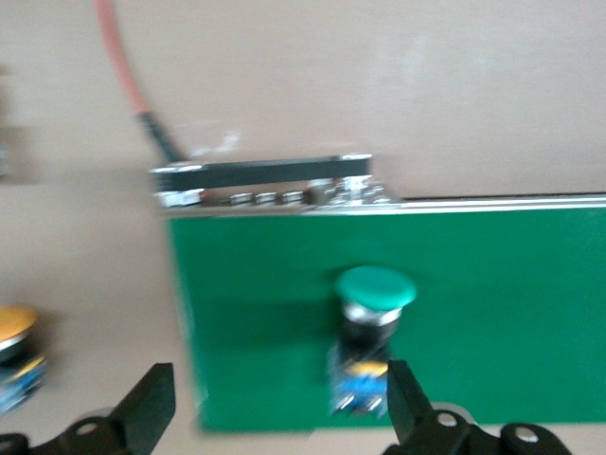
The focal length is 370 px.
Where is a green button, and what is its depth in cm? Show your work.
Location: (380, 288)
Opposite edges: (336, 282), (416, 295)
Size in the image = sqrt((416 - 336)^2 + (295 - 282)^2) = 81 px
Physical size ≈ 4.6 cm
Depth = focal length * physical size / size in the image = 370 * 4.6 / 81 = 21.0 cm
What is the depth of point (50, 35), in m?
0.233
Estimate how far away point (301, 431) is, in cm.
24.2
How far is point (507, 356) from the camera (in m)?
0.224
